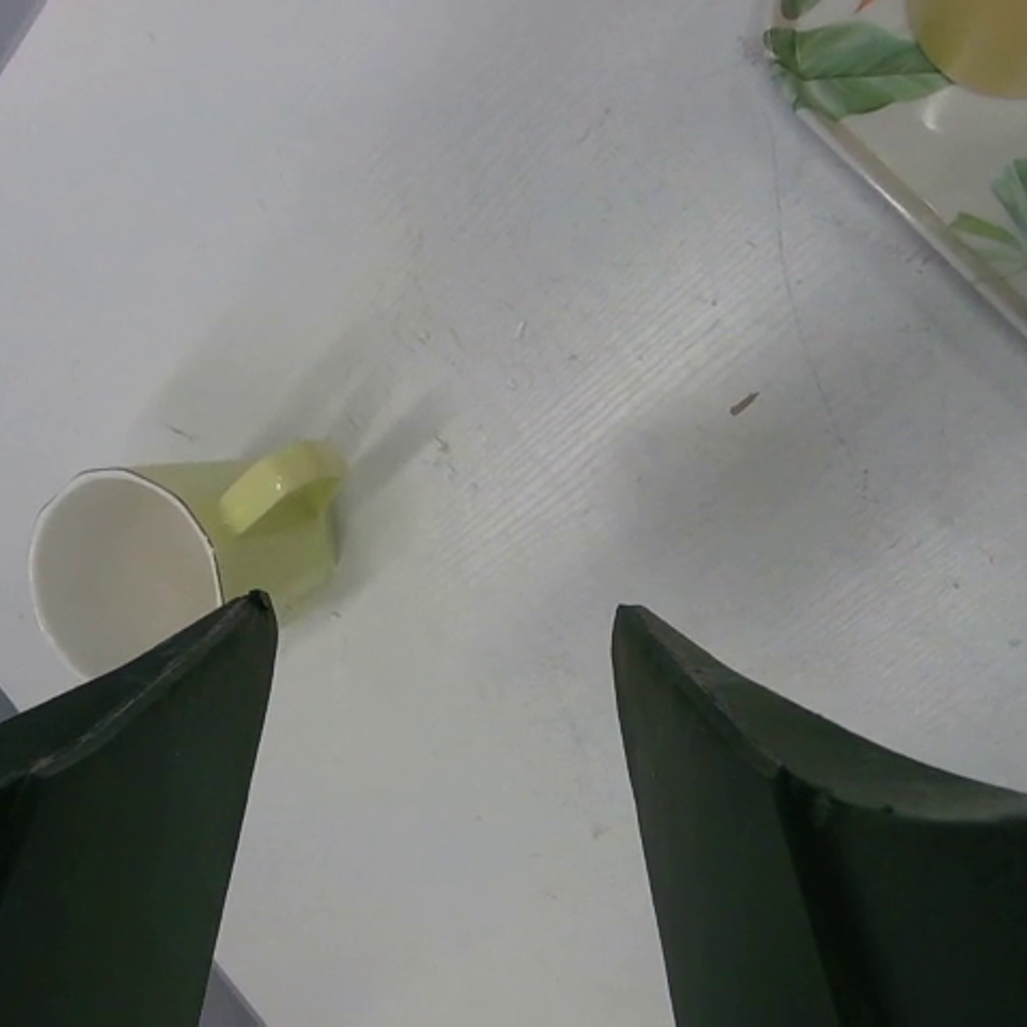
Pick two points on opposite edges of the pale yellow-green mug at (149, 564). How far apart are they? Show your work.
True span ≈ 11.8 cm
Opposite edges: (30, 581), (334, 540)
Span in the image = √((334 - 30)² + (581 - 540)²) = 307 px
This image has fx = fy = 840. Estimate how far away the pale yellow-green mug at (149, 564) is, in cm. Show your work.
Depth = focal length × true span / span in the image = 840 × 11.8 / 307 = 32.3 cm
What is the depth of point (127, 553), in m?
0.312
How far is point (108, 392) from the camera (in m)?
0.413
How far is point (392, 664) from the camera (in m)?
0.389
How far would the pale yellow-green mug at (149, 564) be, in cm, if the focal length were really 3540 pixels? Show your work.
Depth = focal length × true span / span in the image = 3540 × 11.8 / 307 = 136.1 cm
